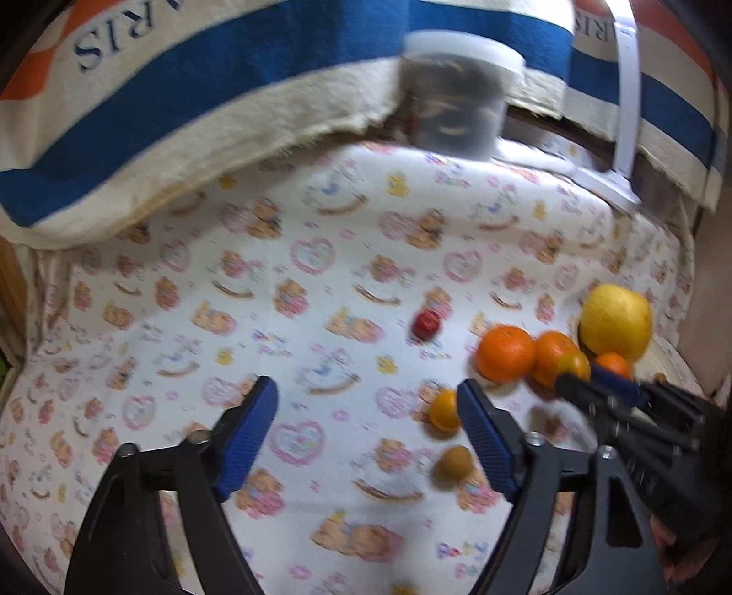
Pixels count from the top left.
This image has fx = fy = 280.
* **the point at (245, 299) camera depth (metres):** 0.240
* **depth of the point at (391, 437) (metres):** 0.169
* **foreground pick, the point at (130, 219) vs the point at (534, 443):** point at (534, 443)
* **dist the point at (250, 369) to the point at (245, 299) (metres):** 0.070
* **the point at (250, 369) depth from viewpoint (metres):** 0.203
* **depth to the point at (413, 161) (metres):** 0.187
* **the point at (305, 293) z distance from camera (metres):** 0.244
